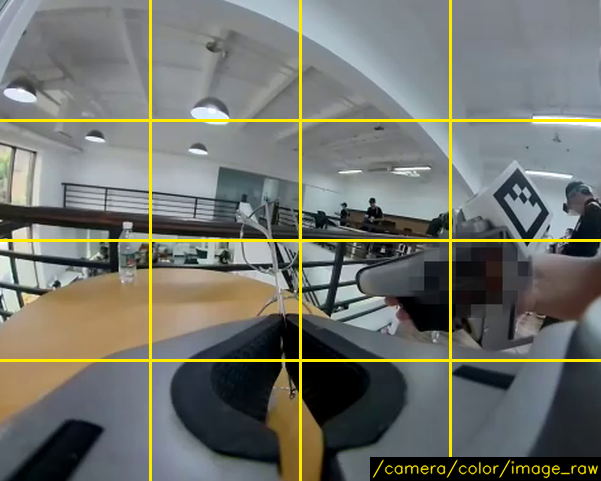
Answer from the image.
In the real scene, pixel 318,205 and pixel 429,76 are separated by 6.50 m, point to point.
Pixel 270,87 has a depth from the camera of 3.36 m.
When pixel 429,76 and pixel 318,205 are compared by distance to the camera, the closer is pixel 429,76.
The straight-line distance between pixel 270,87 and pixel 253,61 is 0.86 m.
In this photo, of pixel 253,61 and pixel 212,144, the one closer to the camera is pixel 253,61.
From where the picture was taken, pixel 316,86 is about 3.16 m away.
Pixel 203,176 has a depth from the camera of 5.60 m.
